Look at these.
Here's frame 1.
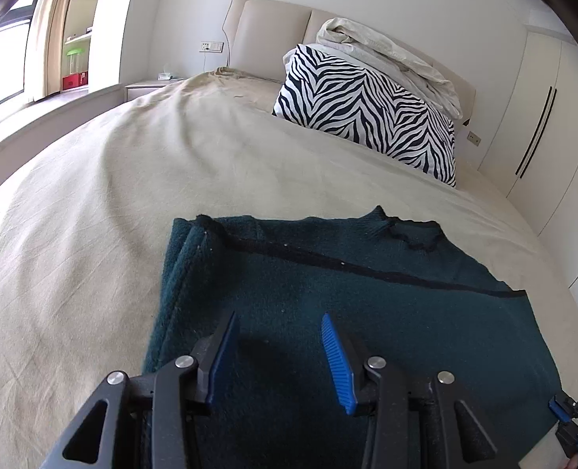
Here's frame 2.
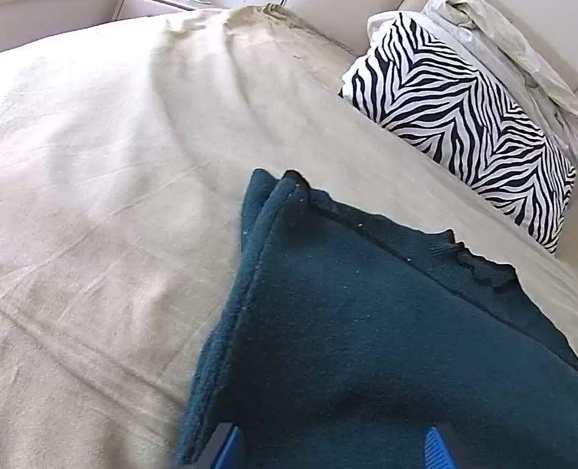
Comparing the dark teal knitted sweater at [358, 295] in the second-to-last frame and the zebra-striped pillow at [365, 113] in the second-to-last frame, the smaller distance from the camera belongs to the dark teal knitted sweater.
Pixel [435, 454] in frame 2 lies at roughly 0.092 meters from the camera.
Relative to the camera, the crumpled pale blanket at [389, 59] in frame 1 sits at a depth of 0.631 meters.
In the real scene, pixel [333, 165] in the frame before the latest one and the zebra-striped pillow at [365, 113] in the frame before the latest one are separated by 0.312 meters, point to point.
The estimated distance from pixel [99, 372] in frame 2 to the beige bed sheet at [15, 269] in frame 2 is 0.068 meters.
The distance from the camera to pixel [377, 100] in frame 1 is 0.571 meters.
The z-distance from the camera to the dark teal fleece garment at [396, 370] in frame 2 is 0.195 meters.
